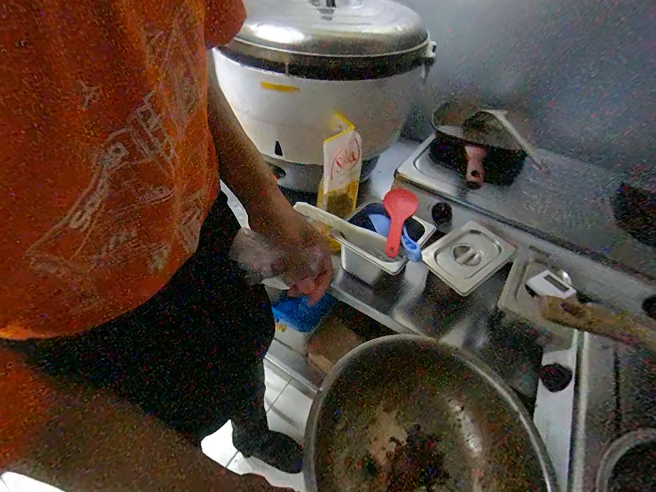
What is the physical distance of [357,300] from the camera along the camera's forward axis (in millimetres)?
651

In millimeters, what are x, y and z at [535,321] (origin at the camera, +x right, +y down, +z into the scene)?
(323, 117, 501)

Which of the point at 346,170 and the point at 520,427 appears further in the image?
the point at 346,170

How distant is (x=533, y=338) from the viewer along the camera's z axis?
1.667ft

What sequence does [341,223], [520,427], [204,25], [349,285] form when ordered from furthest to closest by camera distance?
[349,285] → [341,223] → [520,427] → [204,25]

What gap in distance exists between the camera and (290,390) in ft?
4.046

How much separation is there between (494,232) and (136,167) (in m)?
0.588

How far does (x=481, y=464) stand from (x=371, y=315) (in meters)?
0.293

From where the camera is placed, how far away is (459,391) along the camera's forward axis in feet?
1.495

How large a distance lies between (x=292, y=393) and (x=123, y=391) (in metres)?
0.924

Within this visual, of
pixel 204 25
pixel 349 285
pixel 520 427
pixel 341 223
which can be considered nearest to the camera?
pixel 204 25

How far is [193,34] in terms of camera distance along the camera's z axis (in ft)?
1.241

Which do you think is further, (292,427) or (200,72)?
(292,427)

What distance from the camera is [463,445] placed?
0.435 metres

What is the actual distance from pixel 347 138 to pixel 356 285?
292 mm

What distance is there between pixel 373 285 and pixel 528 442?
0.340 meters

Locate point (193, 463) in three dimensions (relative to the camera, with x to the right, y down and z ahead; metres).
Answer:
(-0.175, 0.283, 0.417)

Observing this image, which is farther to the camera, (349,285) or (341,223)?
(349,285)

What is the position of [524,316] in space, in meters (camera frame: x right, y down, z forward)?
(0.316, 0.114, 0.516)

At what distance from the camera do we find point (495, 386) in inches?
17.05

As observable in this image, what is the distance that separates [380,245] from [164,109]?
396 mm

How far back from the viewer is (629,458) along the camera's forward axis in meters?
0.371

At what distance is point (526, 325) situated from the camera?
516mm
